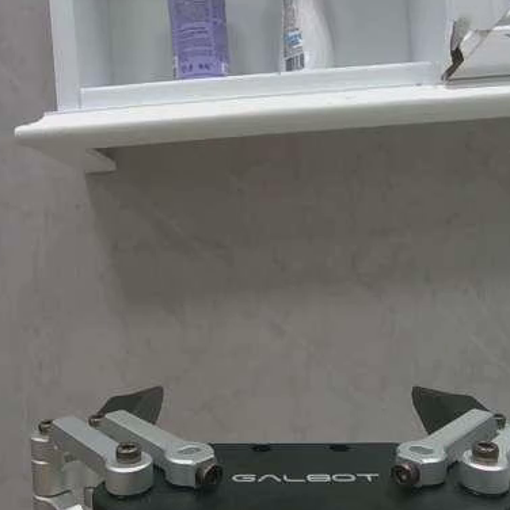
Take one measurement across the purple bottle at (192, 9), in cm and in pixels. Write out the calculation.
Actual span ≈ 4.2 cm
Opposite edges: (169, 11), (223, 7)
Span in pixels = √((223 − 169)² + (11 − 7)²) = 54 px
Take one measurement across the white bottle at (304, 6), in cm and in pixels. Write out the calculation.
Actual span ≈ 3.4 cm
Opposite edges: (283, 6), (325, 6)
Span in pixels = 325 − 283 = 42 px
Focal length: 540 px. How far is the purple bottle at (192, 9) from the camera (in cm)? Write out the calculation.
Distance = focal length × actual span / span in pixels = 540 × 4.2 / 54 = 42.0 cm
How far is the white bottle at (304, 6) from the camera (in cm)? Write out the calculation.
Distance = focal length × actual span / span in pixels = 540 × 3.4 / 42 = 43.7 cm
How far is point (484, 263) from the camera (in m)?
0.48
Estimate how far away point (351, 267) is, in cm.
48.4
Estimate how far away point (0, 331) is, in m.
0.49
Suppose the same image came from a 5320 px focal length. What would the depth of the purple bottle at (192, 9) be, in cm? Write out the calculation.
Distance = focal length × actual span / span in pixels = 5320 × 4.2 / 54 = 413.8 cm
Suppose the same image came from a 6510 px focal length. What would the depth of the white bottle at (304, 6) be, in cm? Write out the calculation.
Distance = focal length × actual span / span in pixels = 6510 × 3.4 / 42 = 527.0 cm
